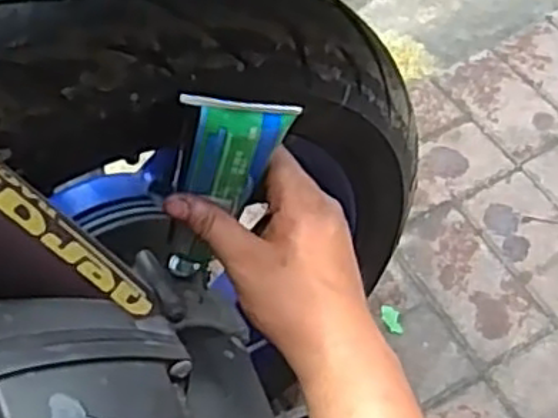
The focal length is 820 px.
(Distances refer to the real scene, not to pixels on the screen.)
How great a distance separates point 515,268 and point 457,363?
0.14 m

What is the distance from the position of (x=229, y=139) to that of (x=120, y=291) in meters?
0.10

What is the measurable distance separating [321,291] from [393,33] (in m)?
0.83

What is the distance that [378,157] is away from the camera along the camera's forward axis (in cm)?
60.7

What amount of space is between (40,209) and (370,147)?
0.28 meters

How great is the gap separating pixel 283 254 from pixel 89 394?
154 mm

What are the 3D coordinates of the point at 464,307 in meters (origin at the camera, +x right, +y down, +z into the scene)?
(0.212, 0.113, 0.921)

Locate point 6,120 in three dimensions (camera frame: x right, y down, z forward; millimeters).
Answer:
(-135, -44, 414)

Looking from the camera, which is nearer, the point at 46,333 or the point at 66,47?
the point at 46,333

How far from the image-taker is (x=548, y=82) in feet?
3.61

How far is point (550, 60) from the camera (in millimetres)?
1124

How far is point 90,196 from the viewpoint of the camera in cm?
61.5

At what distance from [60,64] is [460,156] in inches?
27.98

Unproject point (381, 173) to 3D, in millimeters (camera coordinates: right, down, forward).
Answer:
(80, -28, 633)

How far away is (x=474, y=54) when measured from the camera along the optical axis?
1.15 meters

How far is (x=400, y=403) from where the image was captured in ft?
1.44

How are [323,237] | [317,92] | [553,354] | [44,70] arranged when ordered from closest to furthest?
[44,70], [323,237], [317,92], [553,354]

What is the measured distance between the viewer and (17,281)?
37.2 centimetres

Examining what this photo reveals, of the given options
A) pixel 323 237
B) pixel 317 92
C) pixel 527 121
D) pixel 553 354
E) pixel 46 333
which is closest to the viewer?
pixel 46 333

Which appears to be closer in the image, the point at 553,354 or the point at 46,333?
the point at 46,333

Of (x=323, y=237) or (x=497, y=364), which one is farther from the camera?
(x=497, y=364)

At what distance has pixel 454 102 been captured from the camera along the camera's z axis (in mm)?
1107

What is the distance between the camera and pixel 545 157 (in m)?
1.03
